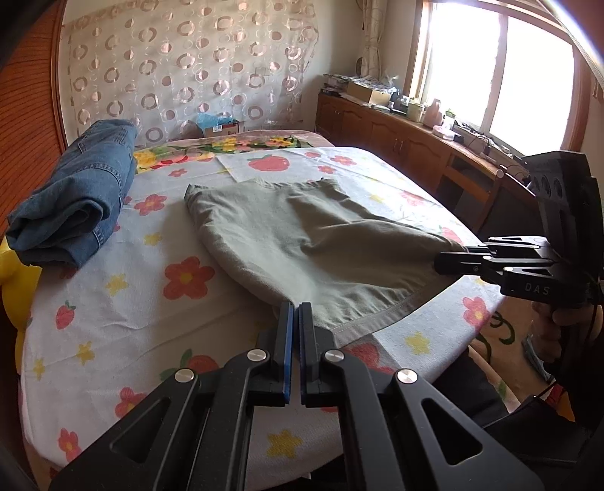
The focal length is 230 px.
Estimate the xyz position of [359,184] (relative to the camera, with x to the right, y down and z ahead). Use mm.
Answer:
(110, -122, 384)

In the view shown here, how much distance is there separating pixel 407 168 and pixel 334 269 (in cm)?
153.5

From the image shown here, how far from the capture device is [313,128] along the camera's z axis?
7.045ft

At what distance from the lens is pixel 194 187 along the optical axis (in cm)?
29.9

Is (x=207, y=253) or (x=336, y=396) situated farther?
(x=207, y=253)

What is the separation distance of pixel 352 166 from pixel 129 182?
0.405 meters

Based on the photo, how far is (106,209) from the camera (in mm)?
180

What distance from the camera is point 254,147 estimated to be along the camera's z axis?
1155 mm

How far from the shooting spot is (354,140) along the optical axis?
1.747 metres

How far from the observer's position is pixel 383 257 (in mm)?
189

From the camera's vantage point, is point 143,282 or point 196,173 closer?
point 143,282

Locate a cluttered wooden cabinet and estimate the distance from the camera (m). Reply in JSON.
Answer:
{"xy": [396, 128], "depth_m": 1.351}

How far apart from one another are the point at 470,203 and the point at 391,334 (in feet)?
5.285

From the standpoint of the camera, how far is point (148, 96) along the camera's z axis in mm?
1269

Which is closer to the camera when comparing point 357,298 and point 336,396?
point 336,396

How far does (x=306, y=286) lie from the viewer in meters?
0.183

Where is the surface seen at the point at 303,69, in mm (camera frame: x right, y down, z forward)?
(60, -1707, 1650)

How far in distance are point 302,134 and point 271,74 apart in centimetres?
84.8
